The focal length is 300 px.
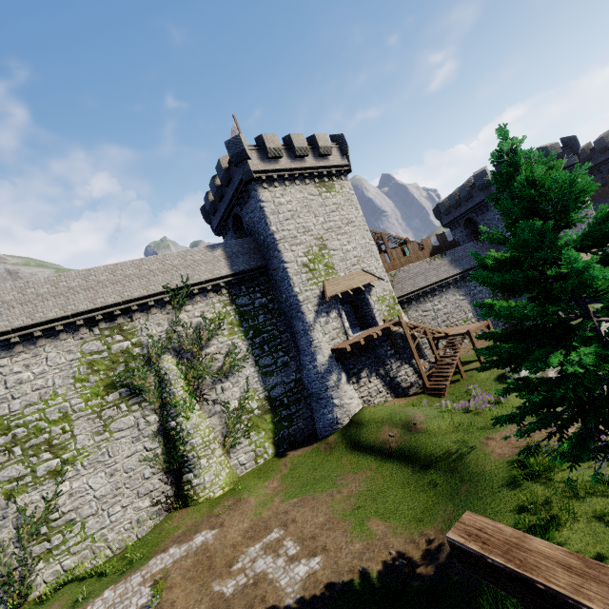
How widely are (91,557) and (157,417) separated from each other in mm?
7447

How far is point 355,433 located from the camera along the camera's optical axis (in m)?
20.2

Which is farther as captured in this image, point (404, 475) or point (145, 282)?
point (145, 282)

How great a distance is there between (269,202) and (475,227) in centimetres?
2879

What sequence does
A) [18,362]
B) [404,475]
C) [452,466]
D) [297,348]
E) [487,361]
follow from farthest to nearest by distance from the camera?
[297,348]
[18,362]
[404,475]
[452,466]
[487,361]

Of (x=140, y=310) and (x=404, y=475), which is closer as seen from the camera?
(x=404, y=475)

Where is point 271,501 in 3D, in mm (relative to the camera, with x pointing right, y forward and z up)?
(-1819, 16875, -10942)

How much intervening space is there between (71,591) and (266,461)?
37.2 ft

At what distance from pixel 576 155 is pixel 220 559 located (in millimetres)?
46272

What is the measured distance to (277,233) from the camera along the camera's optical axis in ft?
75.5

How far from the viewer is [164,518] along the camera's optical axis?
60.1 ft

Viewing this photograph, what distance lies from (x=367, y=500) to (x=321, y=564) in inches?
156

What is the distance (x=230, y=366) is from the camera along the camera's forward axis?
21.8 metres

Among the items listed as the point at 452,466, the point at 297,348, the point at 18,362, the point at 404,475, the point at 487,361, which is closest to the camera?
the point at 487,361

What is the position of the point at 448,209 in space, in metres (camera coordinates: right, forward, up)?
(18.64, 39.38, 12.24)

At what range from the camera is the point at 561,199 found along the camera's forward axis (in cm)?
682

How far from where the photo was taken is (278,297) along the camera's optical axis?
81.4ft

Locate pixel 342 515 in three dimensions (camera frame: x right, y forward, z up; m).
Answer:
(1.75, 14.17, -9.81)

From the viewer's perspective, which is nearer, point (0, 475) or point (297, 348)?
point (0, 475)

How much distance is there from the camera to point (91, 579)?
14.7m

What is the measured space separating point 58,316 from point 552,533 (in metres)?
23.8

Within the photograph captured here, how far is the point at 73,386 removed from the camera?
58.1 ft

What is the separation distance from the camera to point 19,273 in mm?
77875
